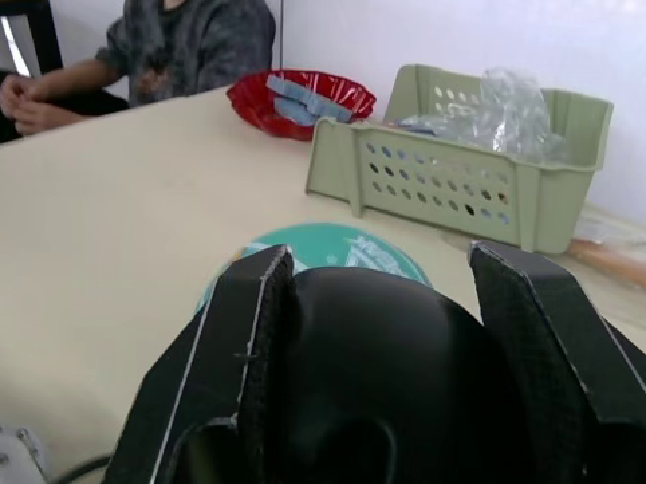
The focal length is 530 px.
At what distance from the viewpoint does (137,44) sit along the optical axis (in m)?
1.279

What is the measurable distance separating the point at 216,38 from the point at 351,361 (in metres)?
1.127

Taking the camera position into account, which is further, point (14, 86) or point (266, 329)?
point (14, 86)

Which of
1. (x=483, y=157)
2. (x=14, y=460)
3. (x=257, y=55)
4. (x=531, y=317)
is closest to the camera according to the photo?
(x=531, y=317)

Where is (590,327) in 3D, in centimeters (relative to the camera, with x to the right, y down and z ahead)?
(3.2, 1.0, 6.3)

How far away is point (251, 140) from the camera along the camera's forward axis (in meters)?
0.772

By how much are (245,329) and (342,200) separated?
57.1 cm

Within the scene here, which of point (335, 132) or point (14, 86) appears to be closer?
point (335, 132)

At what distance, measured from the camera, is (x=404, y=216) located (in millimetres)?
599

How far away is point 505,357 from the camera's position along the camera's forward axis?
7.9cm

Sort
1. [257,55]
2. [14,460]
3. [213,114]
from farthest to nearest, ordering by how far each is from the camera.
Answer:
[257,55] → [213,114] → [14,460]

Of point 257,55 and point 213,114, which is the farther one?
point 257,55

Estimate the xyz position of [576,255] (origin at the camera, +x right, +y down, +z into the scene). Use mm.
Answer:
(263, 14, 540)

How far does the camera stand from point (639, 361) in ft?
0.199

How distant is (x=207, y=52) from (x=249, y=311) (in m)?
1.130

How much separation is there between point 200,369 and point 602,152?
0.540 meters

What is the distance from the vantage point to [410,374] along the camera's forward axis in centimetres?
7.0

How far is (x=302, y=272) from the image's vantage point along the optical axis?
0.090 metres

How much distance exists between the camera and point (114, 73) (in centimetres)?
131.6

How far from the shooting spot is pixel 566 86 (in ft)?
2.316

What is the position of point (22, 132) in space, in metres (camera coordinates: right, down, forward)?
(-0.615, -0.225, 1.068)

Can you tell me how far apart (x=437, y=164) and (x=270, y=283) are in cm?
49.5
